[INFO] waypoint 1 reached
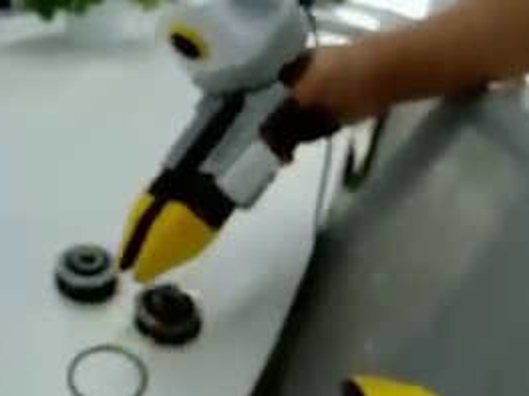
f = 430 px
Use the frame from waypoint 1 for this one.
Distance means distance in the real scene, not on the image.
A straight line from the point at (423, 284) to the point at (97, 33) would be thirty-four inches long.
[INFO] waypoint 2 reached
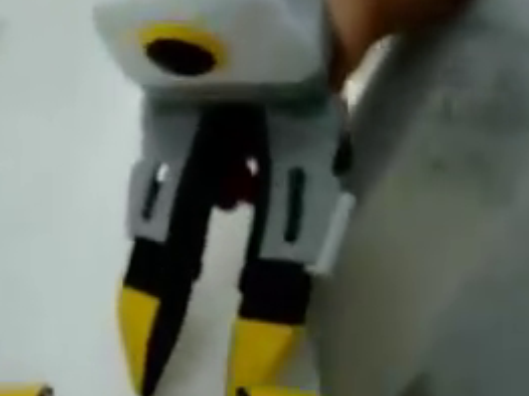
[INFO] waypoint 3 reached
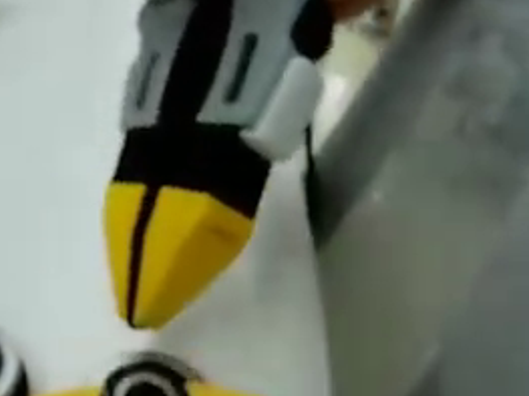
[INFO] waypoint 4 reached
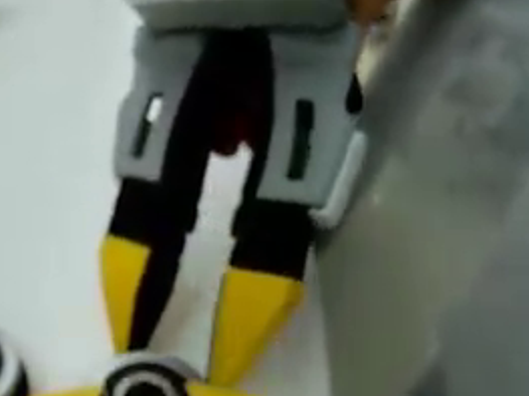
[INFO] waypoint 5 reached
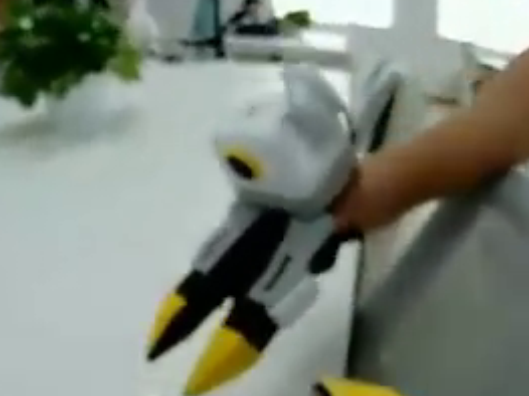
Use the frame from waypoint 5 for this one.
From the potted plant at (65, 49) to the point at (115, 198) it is fifteen inches.
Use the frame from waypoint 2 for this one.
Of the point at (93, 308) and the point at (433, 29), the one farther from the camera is the point at (433, 29).
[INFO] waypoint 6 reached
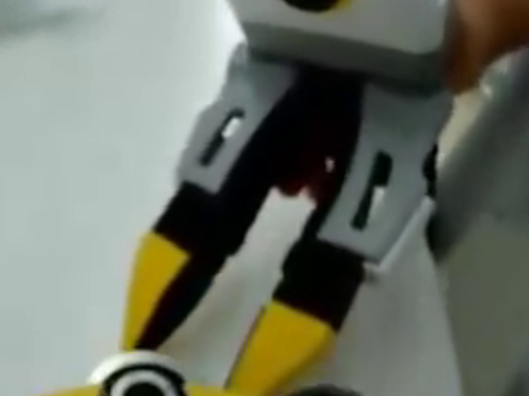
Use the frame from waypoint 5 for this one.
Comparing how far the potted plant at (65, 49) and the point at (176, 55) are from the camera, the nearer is the potted plant at (65, 49).
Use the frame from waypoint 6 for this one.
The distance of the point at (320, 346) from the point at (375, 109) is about three inches.
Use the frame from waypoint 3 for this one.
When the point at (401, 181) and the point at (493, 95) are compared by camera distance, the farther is the point at (401, 181).
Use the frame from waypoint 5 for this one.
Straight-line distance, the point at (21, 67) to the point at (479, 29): two hundred inches.
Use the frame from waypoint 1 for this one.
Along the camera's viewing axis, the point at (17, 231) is twelve inches out.
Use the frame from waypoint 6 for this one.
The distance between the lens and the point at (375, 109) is six inches.
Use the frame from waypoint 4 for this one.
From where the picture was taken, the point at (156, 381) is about five inches away.
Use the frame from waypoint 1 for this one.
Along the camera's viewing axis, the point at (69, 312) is ten inches out.
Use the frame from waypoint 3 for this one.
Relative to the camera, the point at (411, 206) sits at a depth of eight inches.
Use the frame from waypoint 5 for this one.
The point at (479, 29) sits one hundred seventy-two inches from the camera.
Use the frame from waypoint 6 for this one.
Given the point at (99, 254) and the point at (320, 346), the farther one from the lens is the point at (99, 254).
